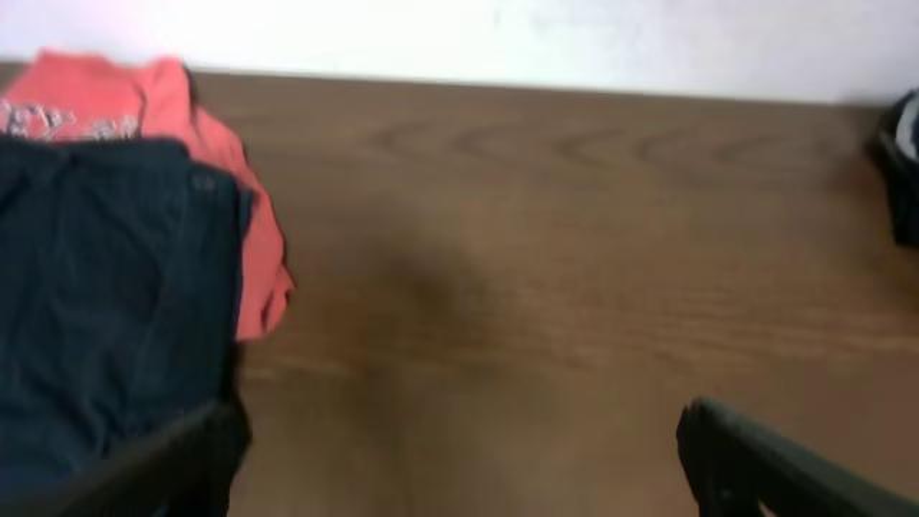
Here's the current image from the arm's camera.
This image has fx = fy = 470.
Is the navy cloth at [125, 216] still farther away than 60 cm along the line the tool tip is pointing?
No.
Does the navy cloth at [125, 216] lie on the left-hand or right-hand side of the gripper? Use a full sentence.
Relative to the end effector, the navy cloth at [125, 216] falls on the left.
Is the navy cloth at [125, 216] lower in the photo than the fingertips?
No.
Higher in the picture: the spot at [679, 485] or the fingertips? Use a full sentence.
In the picture, the fingertips appear higher than the spot at [679, 485].
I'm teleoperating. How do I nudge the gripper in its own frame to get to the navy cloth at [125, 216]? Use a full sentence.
The gripper should go 24.7 cm to the left, 4.8 cm down and 24.6 cm forward.
